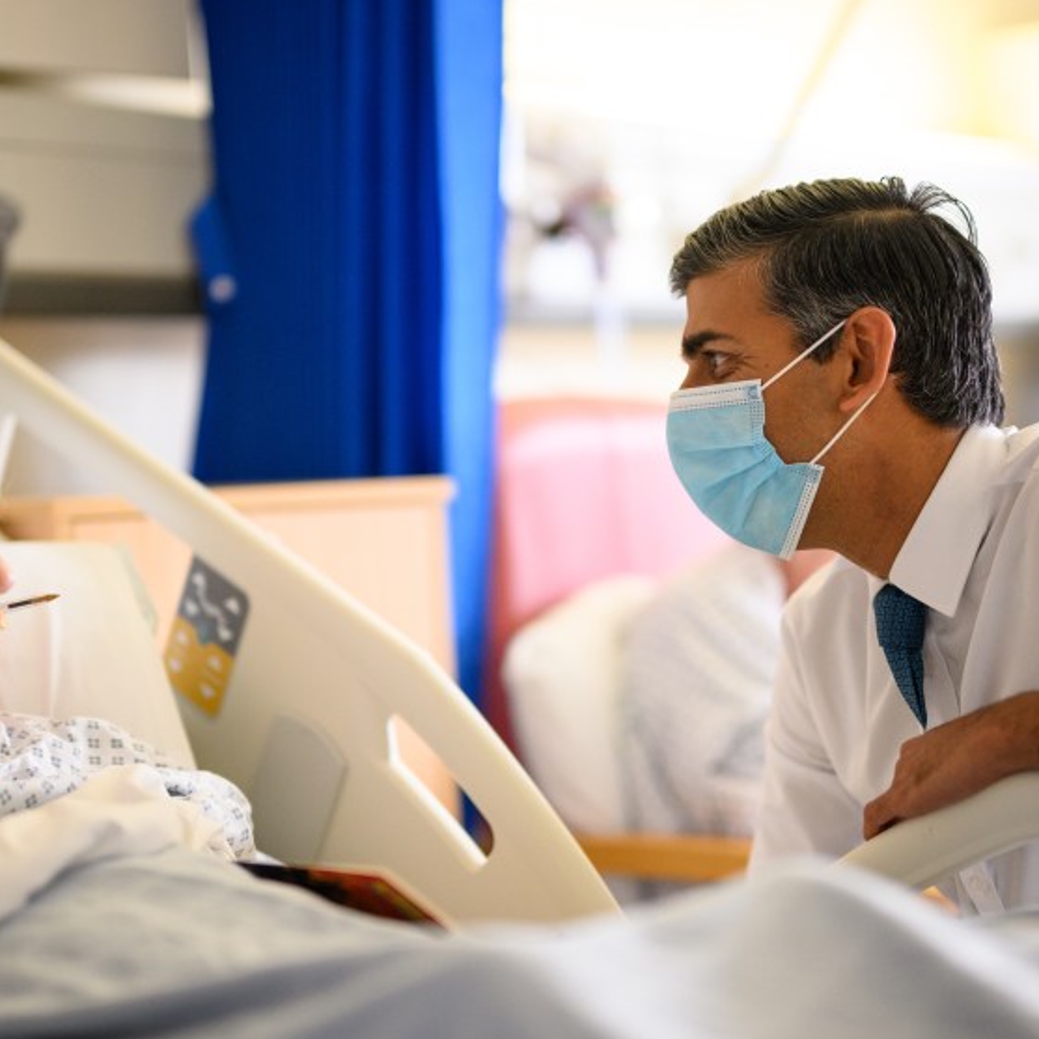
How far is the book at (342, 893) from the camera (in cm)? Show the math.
Edges: (238, 864), (443, 919)
True size ~ 17.5 cm
Apparent size = sqrt((443 - 238)**2 + (919 - 864)**2) = 212 px
Focal length ~ 1800 px
Depth = focal length * true size / apparent size = 1800 * 17.5 / 212 = 148.6 cm
